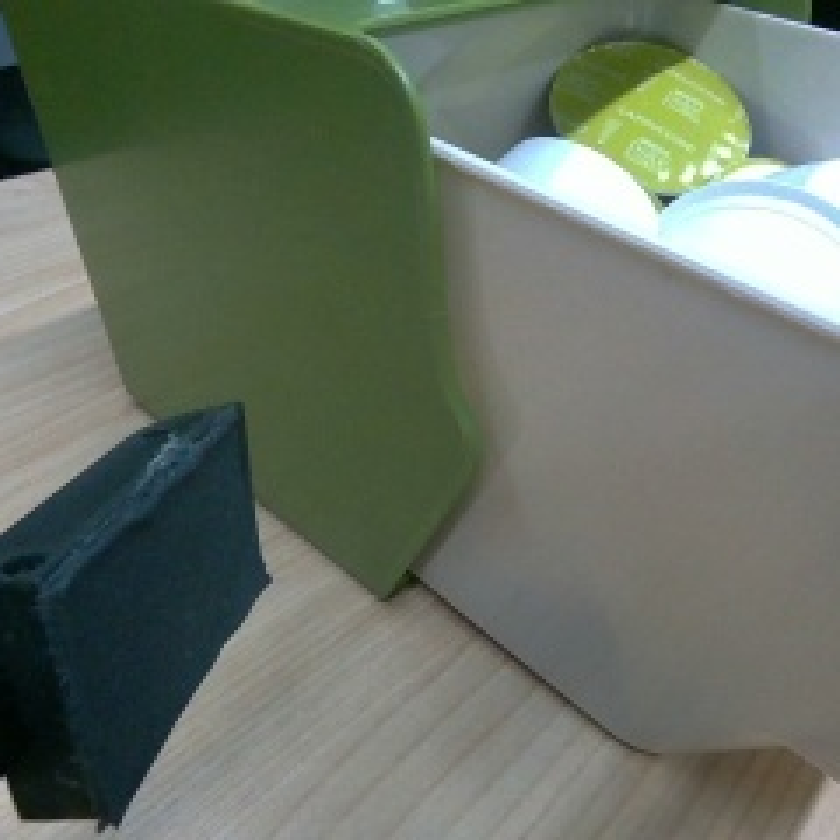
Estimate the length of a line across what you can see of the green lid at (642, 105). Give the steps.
Actual size ≈ 5.1 cm
Edge pixels: (573, 61), (738, 166)
Size in pixels = √((738 - 573)² + (166 - 61)²) = 196 px
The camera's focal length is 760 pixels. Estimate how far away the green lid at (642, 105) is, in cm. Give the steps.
Depth = focal length · actual size / size in pixels = 760 · 5.1 / 196 = 19.8 cm
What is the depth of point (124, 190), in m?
0.18
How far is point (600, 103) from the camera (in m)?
0.19
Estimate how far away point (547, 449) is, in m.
0.12
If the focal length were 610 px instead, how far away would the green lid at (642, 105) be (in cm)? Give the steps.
Depth = focal length · actual size / size in pixels = 610 · 5.1 / 196 = 15.9 cm
